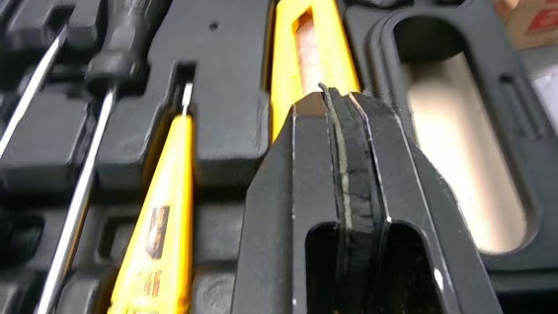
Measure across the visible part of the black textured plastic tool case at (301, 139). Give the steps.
Real size ~ 16.0 cm
Opposite edges: (12, 139), (556, 139)
Size in pixels = 556 - 12 = 544 px
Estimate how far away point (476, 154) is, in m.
0.146
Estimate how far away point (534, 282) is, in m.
0.087
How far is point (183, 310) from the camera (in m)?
0.091
